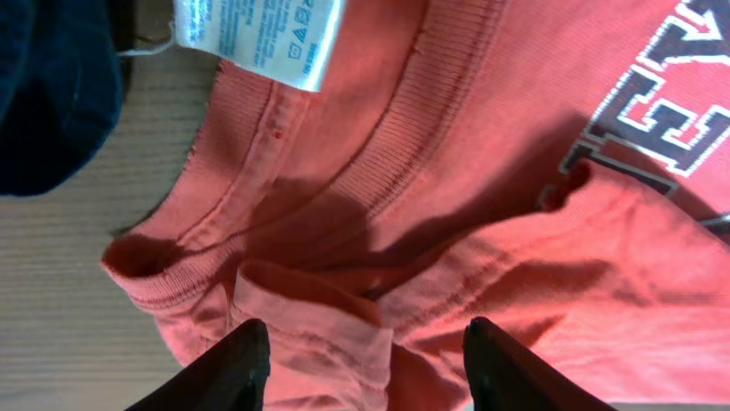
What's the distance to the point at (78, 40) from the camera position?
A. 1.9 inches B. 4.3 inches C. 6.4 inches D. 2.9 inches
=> D
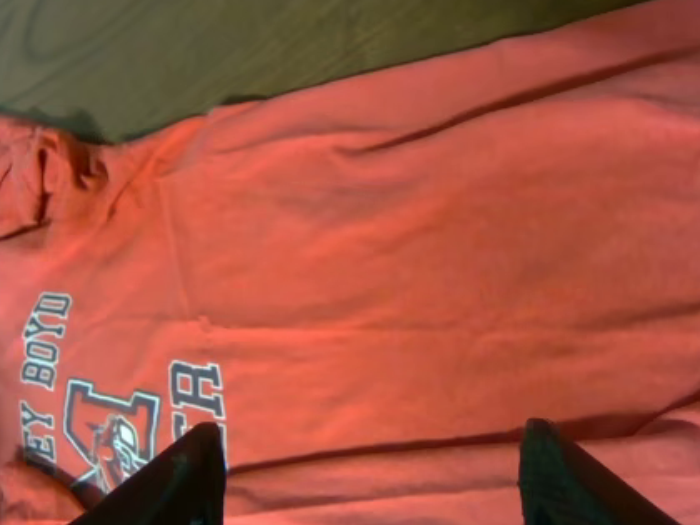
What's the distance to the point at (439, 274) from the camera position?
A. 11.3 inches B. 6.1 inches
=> A
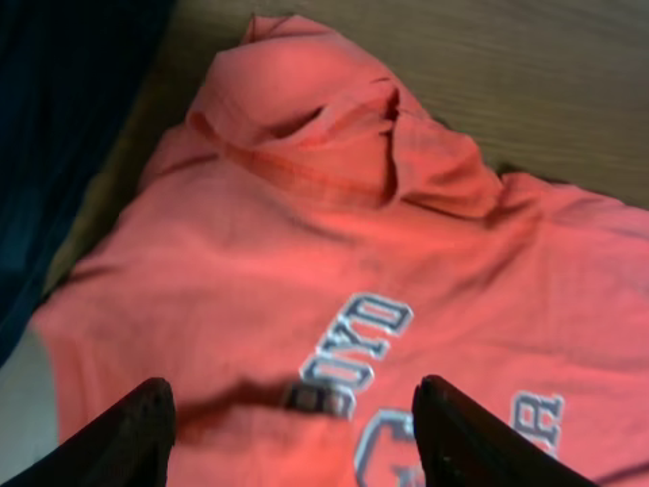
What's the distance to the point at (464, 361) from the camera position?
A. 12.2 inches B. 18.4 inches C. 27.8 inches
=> A
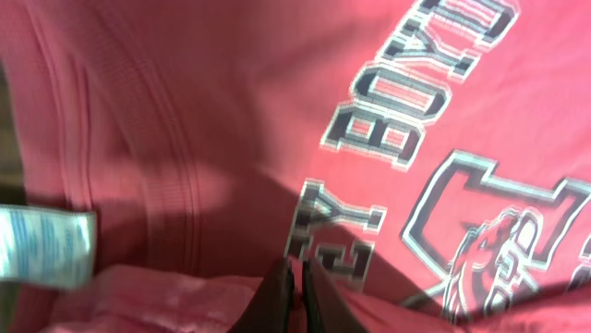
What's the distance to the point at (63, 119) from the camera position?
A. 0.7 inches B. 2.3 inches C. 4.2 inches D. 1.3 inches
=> C
